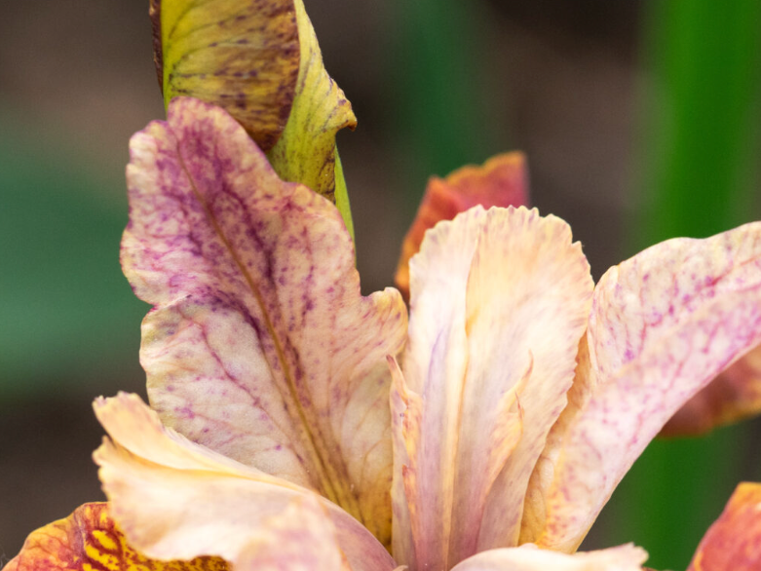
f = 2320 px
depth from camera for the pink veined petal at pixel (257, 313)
19 cm
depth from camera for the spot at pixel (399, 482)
19 cm
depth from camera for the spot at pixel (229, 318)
19 cm
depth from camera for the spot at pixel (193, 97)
18 cm
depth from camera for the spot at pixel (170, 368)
19 cm
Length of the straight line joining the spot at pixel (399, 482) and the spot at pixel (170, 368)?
2 cm
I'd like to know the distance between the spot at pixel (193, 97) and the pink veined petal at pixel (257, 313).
2 cm
